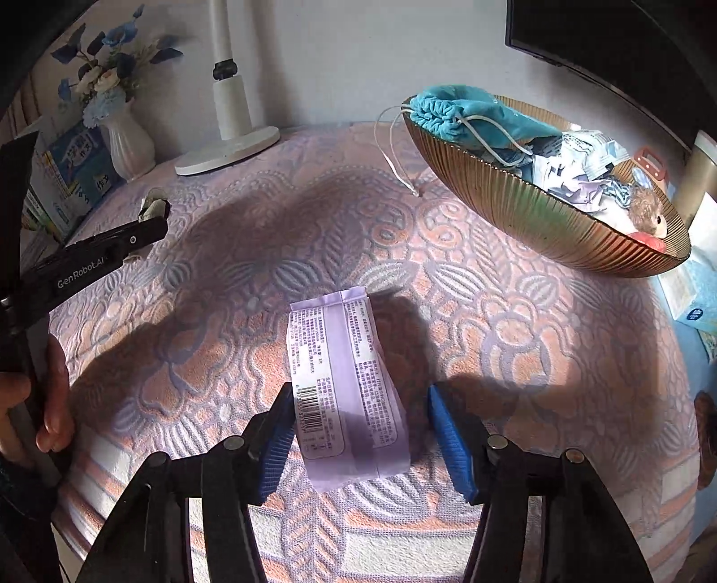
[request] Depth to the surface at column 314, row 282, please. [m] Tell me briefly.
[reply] The depth of the surface at column 314, row 282 is 0.164 m.
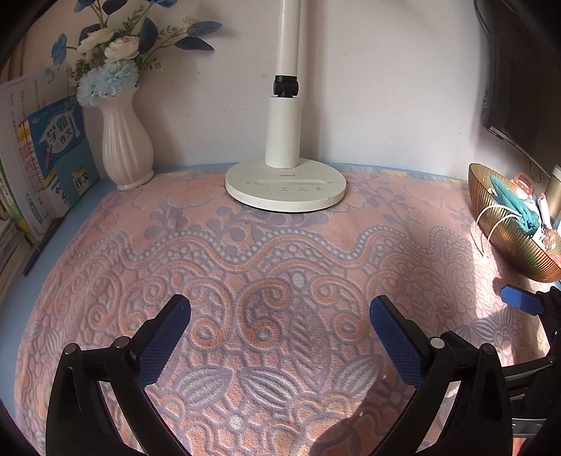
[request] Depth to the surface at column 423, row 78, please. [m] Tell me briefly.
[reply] The depth of the surface at column 423, row 78 is 0.253 m.
